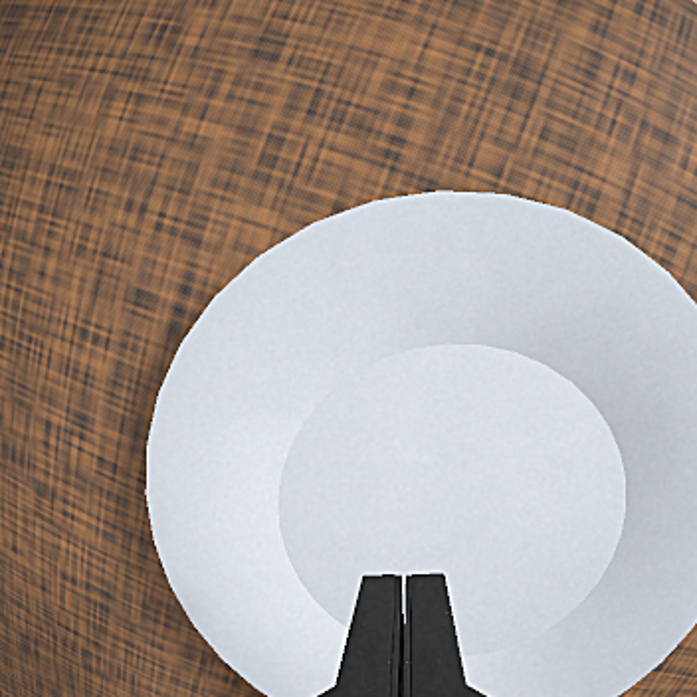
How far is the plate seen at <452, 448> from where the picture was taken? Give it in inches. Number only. 7.0
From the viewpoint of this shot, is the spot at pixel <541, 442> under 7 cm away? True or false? False.
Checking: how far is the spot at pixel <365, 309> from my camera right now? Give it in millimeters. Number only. 169
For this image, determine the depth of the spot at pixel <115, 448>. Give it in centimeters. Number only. 20.0
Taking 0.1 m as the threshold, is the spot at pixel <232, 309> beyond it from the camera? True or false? True.
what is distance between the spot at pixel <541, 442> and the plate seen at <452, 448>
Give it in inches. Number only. 1.2
